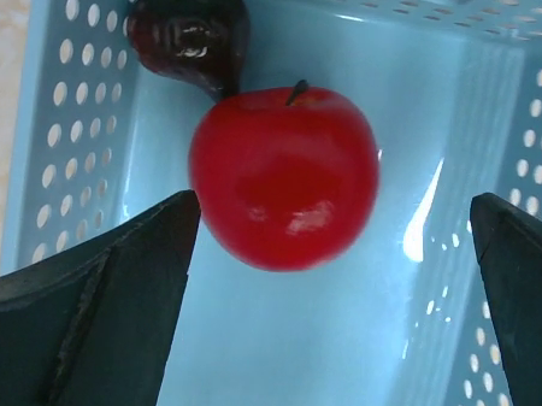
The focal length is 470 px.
(1) Which is closer to the robot gripper's fingertips: the basket at (499,71), or the dark red toy apple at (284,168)?
Solution: dark red toy apple
(2) Compared with the food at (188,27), is the dark red toy apple on the right or the left in the picture?
Solution: right
(3) If the camera-carrying gripper advances 4 centimetres, do the fingertips travel past the point even with the food? (yes/no)
Solution: No
(4) Picture-wise, does getting the dark red toy apple to the food require moving it down or up?
Solution: up
